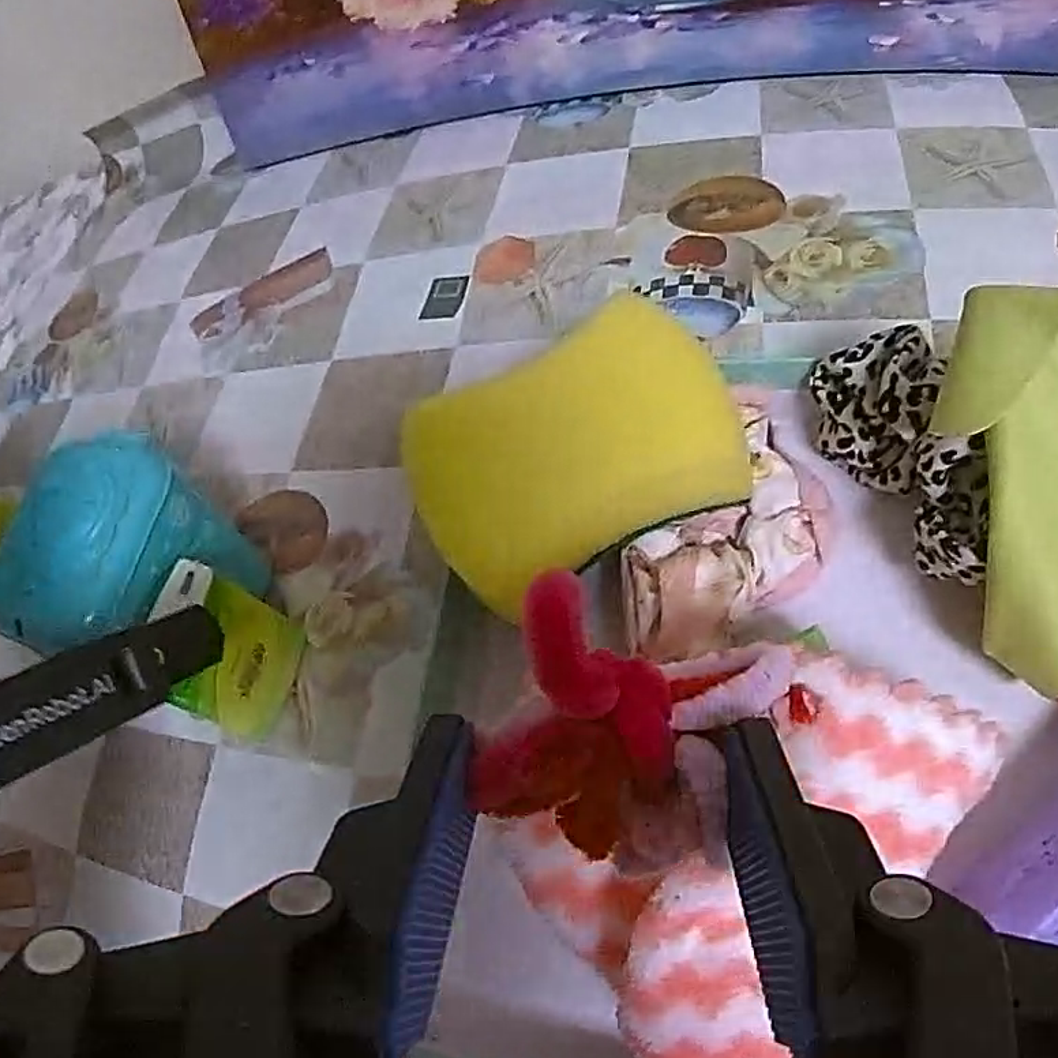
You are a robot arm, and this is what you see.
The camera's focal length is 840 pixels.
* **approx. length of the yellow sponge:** 0.096m
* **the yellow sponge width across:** 0.063m
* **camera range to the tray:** 0.221m
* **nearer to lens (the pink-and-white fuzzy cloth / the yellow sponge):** the pink-and-white fuzzy cloth
